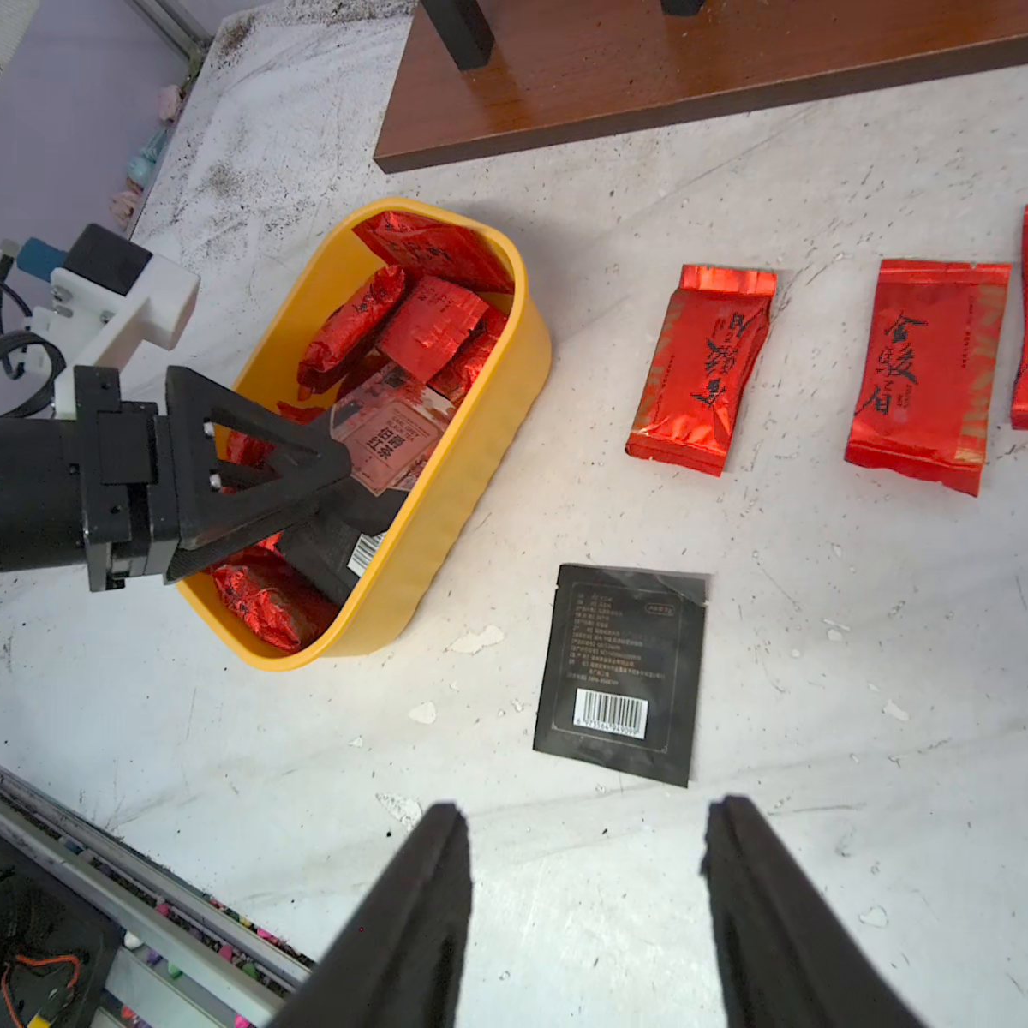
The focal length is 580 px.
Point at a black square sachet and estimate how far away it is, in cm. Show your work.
Pixel: (630, 618)
Endpoints: (546, 664), (698, 681)
Size in pixels = sqrt((698 - 546)^2 + (681 - 664)^2) = 153 px
Physical size ≈ 7.7 cm
Depth = focal length * physical size / size in pixels = 580 * 7.7 / 153 = 29.2 cm
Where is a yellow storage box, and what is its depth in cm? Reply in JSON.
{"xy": [373, 618], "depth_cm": 29.6}
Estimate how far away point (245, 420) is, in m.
0.250
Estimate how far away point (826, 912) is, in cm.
6.9
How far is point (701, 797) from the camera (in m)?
0.259
